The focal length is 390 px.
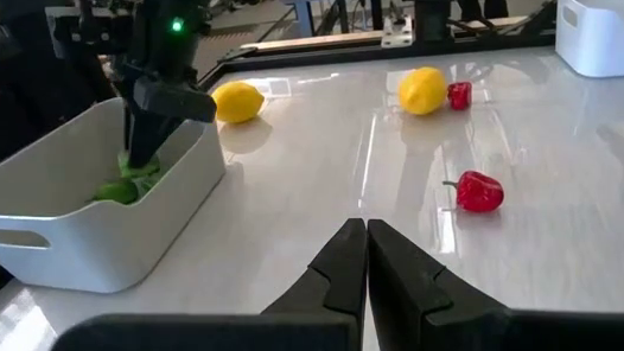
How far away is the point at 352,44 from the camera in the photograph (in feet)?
2.237

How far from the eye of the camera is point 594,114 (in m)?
0.376

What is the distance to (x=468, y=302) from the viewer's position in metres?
0.060

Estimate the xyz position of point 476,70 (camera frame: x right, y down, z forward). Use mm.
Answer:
(227, -145, 514)

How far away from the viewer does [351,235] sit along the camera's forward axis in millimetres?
92

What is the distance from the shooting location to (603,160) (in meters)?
0.316

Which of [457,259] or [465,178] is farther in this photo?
[465,178]

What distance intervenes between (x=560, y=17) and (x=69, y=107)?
10.344ft

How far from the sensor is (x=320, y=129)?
1.482ft

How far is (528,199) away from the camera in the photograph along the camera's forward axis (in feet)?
0.964

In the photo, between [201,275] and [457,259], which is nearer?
[457,259]

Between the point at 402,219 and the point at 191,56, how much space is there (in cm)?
22.3

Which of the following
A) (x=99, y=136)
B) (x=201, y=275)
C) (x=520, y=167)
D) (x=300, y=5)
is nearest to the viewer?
(x=201, y=275)

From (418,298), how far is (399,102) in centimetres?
43.7

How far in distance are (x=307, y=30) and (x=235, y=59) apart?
1.105 m

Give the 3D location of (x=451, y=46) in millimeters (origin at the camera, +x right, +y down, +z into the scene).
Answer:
(215, -199, 578)

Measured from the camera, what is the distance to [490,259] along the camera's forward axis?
254mm

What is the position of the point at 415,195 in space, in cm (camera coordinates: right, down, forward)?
(8.9, 1.7, 32.4)

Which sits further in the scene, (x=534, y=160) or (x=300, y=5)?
(x=300, y=5)

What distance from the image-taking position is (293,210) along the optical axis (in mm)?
337

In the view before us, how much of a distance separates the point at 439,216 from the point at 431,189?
0.118 ft

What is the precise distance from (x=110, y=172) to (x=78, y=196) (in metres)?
0.045

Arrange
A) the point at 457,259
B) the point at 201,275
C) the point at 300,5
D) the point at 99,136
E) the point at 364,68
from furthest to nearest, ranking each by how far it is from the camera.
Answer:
the point at 300,5, the point at 364,68, the point at 99,136, the point at 201,275, the point at 457,259
